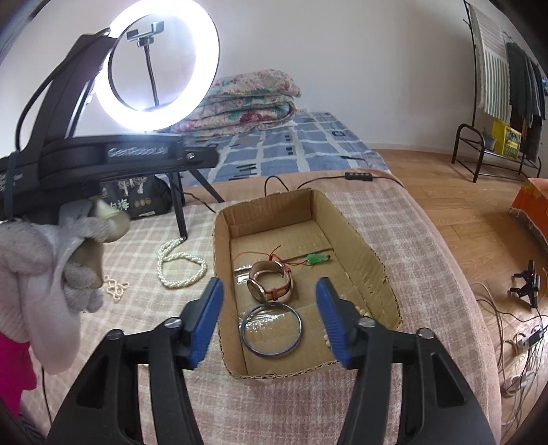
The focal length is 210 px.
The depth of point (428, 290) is 21.6 centimeters.
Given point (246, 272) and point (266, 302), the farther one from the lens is point (246, 272).
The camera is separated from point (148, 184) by 42.9 centimeters.
